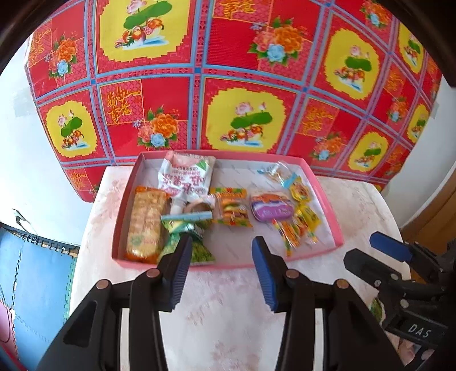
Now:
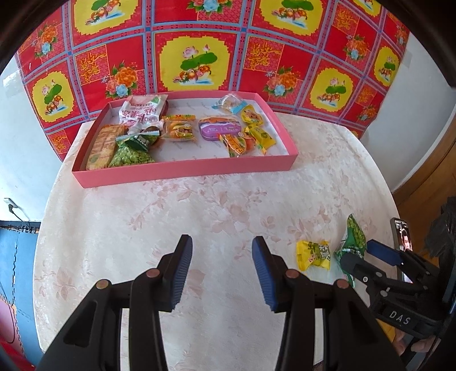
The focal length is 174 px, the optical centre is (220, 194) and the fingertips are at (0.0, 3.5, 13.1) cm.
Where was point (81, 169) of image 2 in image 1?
[120, 251]
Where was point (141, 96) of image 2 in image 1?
[184, 155]
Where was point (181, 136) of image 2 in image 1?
[237, 222]
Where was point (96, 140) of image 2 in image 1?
[133, 210]
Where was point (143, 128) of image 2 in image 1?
[189, 200]
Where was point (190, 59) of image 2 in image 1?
[243, 116]
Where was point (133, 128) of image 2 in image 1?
[178, 201]
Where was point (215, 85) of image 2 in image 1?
[264, 147]
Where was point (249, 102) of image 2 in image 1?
[298, 173]
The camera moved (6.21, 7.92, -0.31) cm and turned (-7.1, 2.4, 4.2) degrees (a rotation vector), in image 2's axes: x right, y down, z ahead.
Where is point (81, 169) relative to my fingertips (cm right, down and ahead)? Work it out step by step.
Same point in image 1: (120, 251)
Lens distortion: too large to triangulate
Depth by eye ≈ 16.4 cm
Right of the camera ≈ -17.4 cm
Down from the camera ≈ -3.1 cm
Offset = (right, down, depth) − fingertips = (-17.4, -3.1, 16.4) − (0.0, 3.5, 13.1) = (-17.4, -6.6, 3.3) cm
Between the fingers? no
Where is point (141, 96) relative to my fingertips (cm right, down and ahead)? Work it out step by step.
Same point in image 1: (184, 155)
Lens distortion: too large to triangulate
Depth by eye ≈ 22.6 cm
Right of the camera ≈ -12.6 cm
Down from the camera ≈ -15.6 cm
Offset = (right, down, depth) − fingertips = (-12.6, -15.6, 22.6) − (0.0, 3.5, 13.1) = (-12.6, -19.1, 9.5) cm
Between the fingers? no
